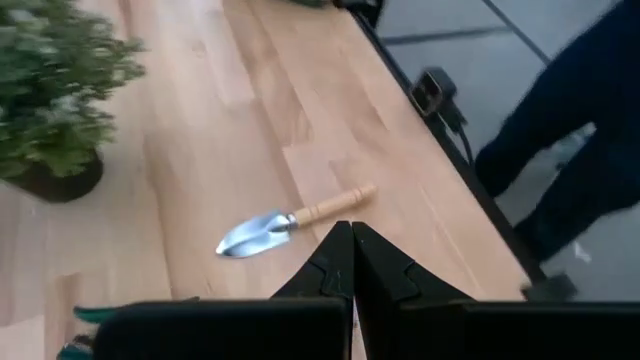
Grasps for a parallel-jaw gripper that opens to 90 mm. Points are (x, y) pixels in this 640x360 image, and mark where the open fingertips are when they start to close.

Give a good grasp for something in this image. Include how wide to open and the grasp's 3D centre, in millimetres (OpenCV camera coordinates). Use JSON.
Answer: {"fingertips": [[296, 203], [310, 235]], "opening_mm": 37, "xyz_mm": [-20, 37, 329]}

